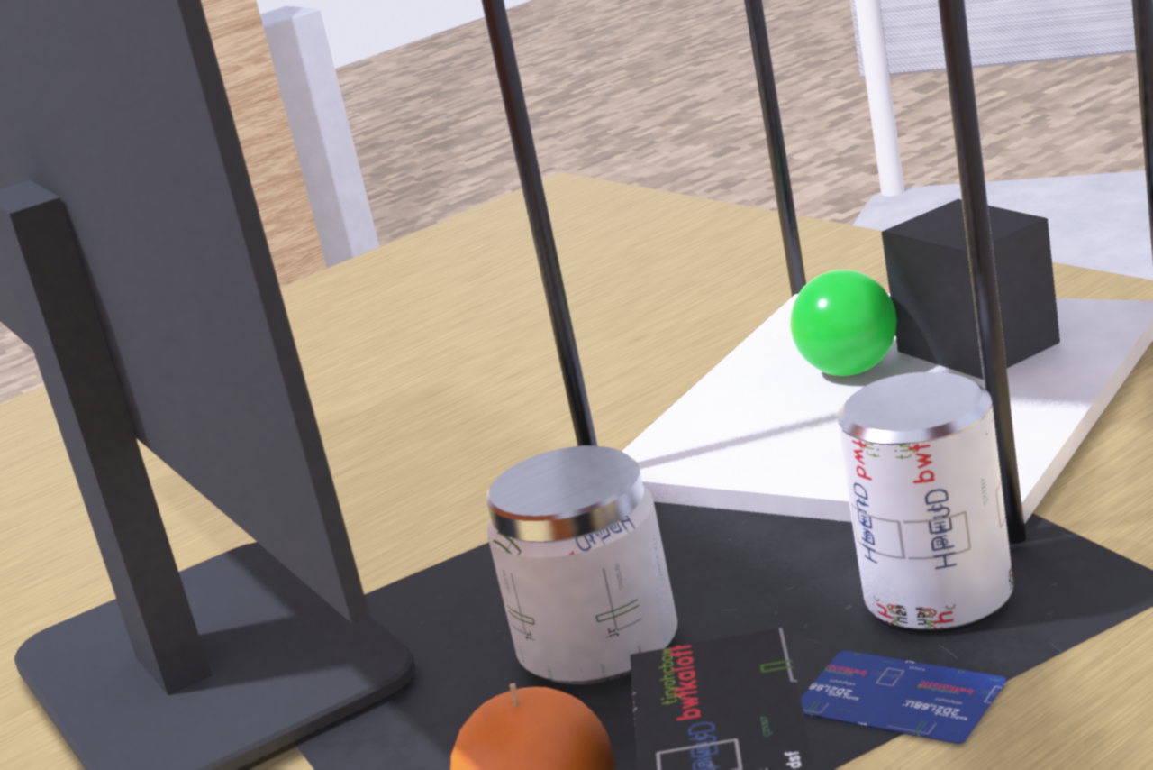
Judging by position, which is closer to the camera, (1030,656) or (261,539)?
(261,539)

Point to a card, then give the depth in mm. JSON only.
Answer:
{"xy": [902, 696], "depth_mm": 856}

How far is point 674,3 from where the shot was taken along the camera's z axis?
227.08 inches

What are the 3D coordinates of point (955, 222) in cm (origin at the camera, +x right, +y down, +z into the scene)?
(23.5, -10.1, 114.3)

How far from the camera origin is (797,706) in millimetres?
737

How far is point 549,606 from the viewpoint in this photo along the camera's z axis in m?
0.899

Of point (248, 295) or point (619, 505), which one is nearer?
point (248, 295)

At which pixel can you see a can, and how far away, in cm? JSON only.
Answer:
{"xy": [926, 500], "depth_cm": 86.8}

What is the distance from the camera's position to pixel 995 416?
936 millimetres

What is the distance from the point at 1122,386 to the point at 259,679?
537mm

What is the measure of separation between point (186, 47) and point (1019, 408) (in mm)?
610

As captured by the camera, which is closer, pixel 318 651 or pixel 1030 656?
pixel 1030 656

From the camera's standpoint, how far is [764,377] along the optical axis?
119.3 centimetres

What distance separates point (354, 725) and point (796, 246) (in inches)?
20.98

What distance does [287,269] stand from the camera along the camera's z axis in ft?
11.774

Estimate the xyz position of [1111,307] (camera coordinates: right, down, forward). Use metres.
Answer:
(0.344, -0.050, 1.186)

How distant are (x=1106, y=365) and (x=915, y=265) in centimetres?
12.9

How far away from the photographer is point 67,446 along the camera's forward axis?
962mm

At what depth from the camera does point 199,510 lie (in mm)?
1207
